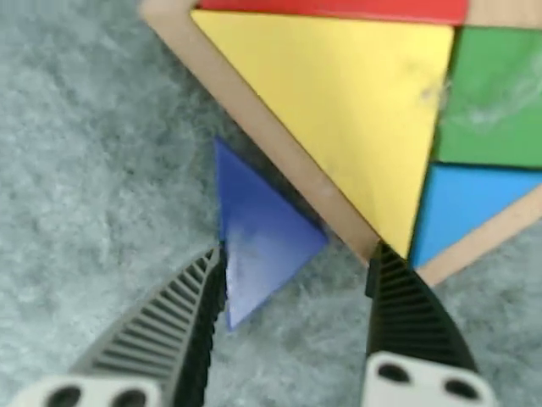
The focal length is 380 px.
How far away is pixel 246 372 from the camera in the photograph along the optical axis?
0.490 feet

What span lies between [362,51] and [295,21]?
19 mm

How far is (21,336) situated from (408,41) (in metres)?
0.165

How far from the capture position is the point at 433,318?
0.092 metres

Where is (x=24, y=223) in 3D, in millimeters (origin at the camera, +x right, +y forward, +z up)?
(-82, 129, -6)

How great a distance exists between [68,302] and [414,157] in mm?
128

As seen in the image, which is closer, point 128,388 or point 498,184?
point 128,388

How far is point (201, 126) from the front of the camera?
0.384 ft

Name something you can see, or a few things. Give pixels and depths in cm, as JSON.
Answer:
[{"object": "small dark-blue wooden triangle", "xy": [259, 237], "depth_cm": 12.0}]

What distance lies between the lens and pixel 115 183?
0.406 feet

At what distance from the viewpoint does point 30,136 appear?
0.119 meters

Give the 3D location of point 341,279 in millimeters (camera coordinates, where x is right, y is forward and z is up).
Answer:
(25, 135, -26)

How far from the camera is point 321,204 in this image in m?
0.116

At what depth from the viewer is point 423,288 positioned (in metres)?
0.102

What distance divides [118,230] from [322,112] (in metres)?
0.077

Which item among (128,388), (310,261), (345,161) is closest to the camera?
(128,388)

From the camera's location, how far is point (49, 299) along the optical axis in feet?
0.454
